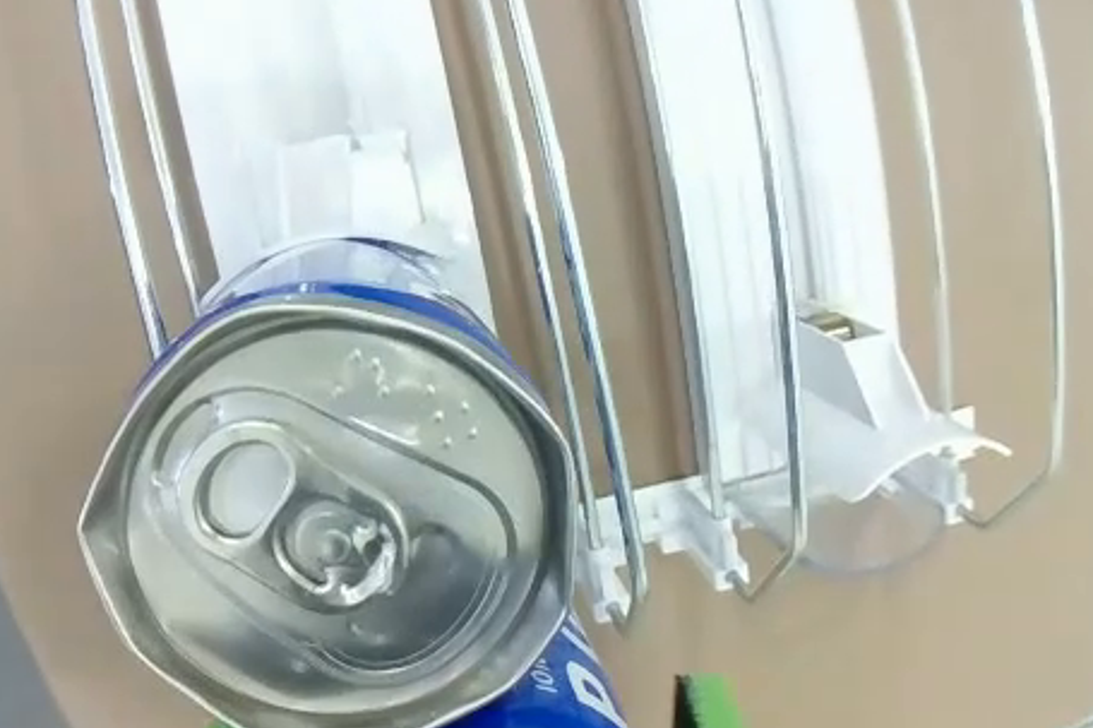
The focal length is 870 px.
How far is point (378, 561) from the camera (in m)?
0.09
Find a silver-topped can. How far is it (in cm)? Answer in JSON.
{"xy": [325, 532], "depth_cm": 8.9}
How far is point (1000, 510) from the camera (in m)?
0.26
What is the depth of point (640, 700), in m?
0.27
